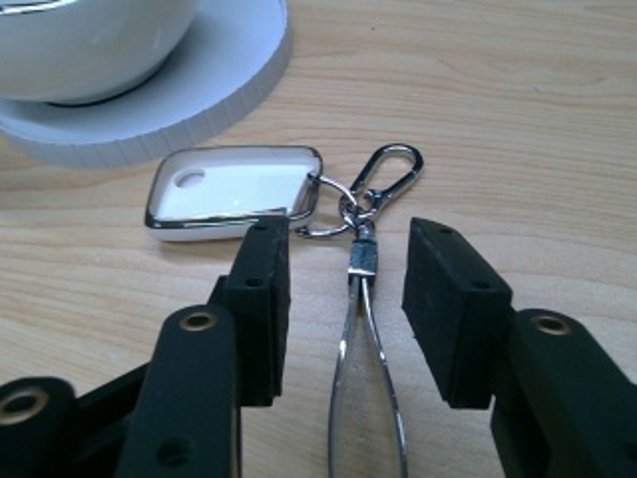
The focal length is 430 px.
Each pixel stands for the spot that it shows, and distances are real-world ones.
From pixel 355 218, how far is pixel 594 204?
9.3 cm

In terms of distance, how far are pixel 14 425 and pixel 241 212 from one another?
0.372 ft

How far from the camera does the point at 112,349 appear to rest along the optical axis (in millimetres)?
149

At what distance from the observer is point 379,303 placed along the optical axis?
0.151 metres

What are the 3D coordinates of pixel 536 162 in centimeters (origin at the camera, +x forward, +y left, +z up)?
(18.0, -9.1, 3.2)

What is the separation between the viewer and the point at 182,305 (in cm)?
15.6

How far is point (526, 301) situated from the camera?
14.8 centimetres

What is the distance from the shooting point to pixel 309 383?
0.138 metres

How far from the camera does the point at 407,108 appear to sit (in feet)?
0.667

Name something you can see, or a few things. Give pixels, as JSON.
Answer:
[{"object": "metal keyring", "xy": [361, 214]}]

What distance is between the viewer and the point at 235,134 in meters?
0.202

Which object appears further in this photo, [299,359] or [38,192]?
[38,192]

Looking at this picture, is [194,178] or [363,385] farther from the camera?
[194,178]

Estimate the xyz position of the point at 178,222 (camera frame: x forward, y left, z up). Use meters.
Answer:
(0.159, 0.052, 0.006)

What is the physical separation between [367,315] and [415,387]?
0.087 feet

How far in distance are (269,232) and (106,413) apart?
4.9 cm

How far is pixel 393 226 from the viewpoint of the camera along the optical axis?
169 millimetres
